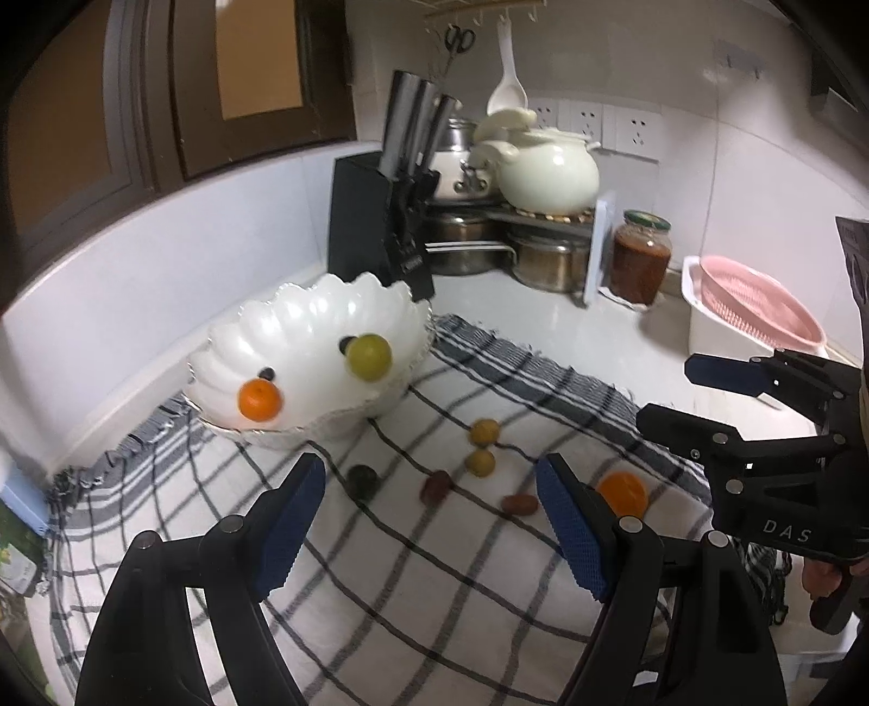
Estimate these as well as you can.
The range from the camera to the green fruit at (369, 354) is 333 millimeters.
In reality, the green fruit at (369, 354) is 46 millimeters wide.
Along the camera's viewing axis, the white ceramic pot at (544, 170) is 366 millimeters out.
